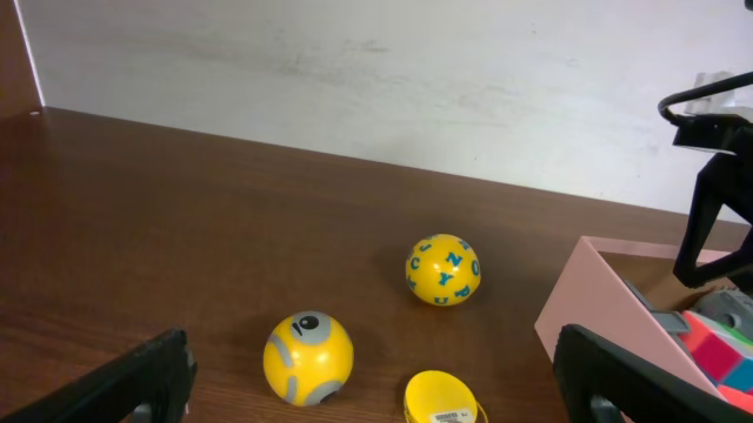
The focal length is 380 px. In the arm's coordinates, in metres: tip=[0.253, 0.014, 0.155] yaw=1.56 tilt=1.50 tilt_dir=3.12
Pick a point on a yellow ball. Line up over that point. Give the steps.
Yellow ball: at (442, 269)
Where the gripper would land: below the image
Offset right in the image ~ 0.074 m
Offset up in the image ~ 0.186 m
Image right, in the arm's axes = (cos(yaw), sin(yaw)) = (cos(1.56), sin(1.56)) = (0.011, 1.000)
Image up, in the arm's axes = (-sin(yaw), cos(yaw)) = (-1.000, 0.011)
Move = offset right * image right + offset up * image up = 0.074 * (0.011, 1.000) + 0.186 * (-1.000, 0.011) = (-0.185, 0.076) m
Target = tip + move = (0.253, 0.014) + (-0.185, 0.076) = (0.068, 0.090) m
Distance to move = sqrt((-0.185)**2 + 0.076**2) = 0.200 m
Lined up already (within 0.02 m)? 0.200 >= 0.02, so no
